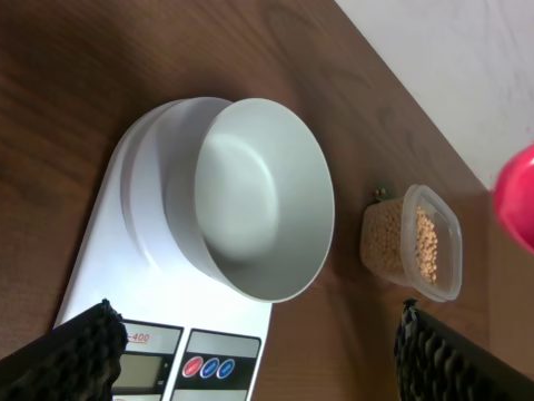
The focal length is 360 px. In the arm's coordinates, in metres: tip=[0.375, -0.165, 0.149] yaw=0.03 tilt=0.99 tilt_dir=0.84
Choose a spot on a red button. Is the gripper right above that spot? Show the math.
Red button: at (191, 367)
Going straight down, the gripper lands at: (68, 298)
Error right in the image ~ 0.081 m
Error up in the image ~ -0.046 m
Image right, in the arm's axes = (cos(yaw), sin(yaw)) = (cos(0.03), sin(0.03)) = (1.000, 0.030)
Image up, in the arm's axes = (-sin(yaw), cos(yaw)) = (-0.030, 1.000)
Move = error right * image right + error up * image up = 0.081 * (1.000, 0.030) + (-0.046) * (-0.030, 1.000) = (0.082, -0.044) m
Goal = tip + move = (0.375, -0.165) + (0.082, -0.044) = (0.457, -0.209) m
Distance to move = sqrt(0.082**2 + (-0.044)**2) = 0.093 m
Lined up (within 0.02 m)? 0.093 >= 0.02, so no
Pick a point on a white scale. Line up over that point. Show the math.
White scale: at (197, 326)
Going straight down, the gripper lands at: (68, 298)
Error right in the image ~ 0.080 m
Error up in the image ~ -0.020 m
Image right, in the arm's axes = (cos(yaw), sin(yaw)) = (cos(0.03), sin(0.03)) = (1.000, 0.030)
Image up, in the arm's axes = (-sin(yaw), cos(yaw)) = (-0.030, 1.000)
Move = error right * image right + error up * image up = 0.080 * (1.000, 0.030) + (-0.020) * (-0.030, 1.000) = (0.081, -0.018) m
Goal = tip + move = (0.375, -0.165) + (0.081, -0.018) = (0.456, -0.183) m
Distance to move = sqrt(0.081**2 + (-0.018)**2) = 0.083 m
Lined up before the move (within 0.02 m)? 0.083 >= 0.02, so no
